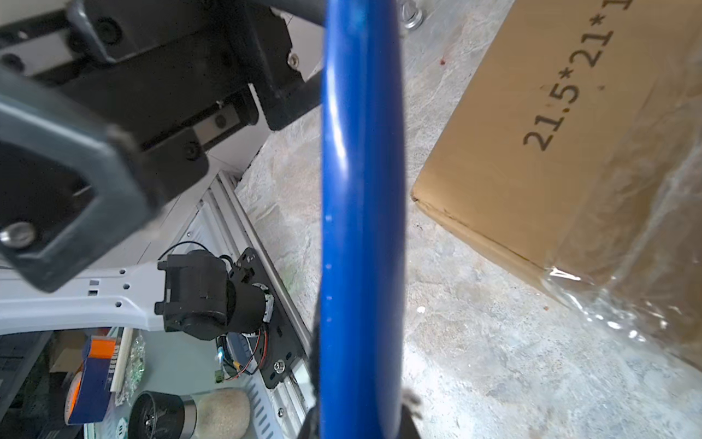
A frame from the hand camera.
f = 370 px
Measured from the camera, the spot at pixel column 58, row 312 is 0.359 m away.
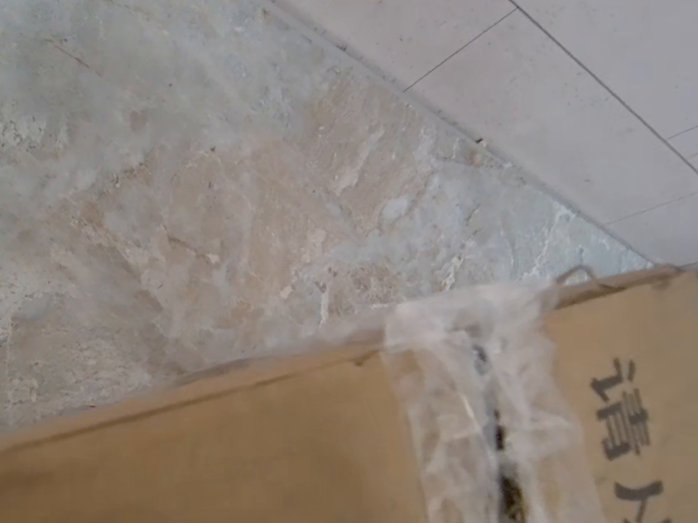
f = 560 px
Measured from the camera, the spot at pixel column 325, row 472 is 0.085 m away.
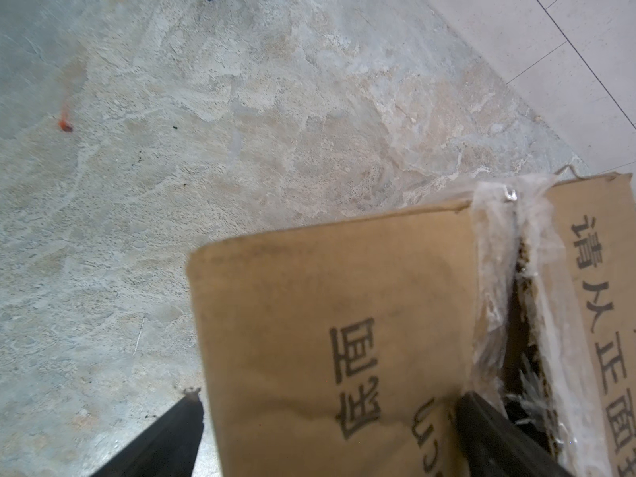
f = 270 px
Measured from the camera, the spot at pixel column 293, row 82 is 0.274 m away.
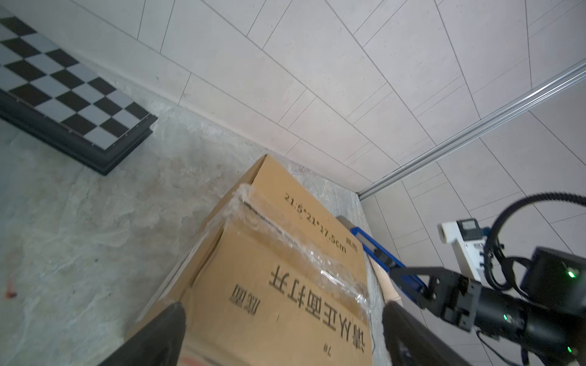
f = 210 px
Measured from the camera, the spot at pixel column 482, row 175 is 0.663 m away.
